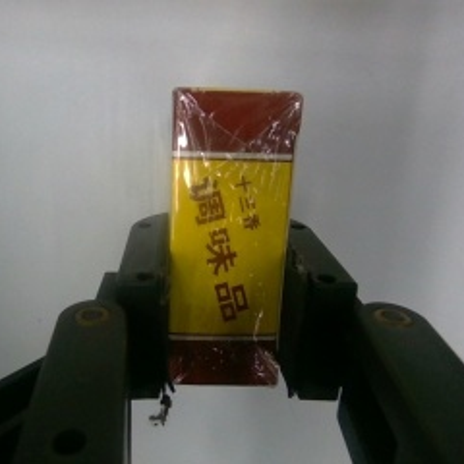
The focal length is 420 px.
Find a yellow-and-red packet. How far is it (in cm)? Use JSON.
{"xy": [236, 126], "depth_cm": 8.5}
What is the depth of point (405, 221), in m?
0.211
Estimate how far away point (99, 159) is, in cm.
20.0
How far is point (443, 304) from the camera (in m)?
0.225
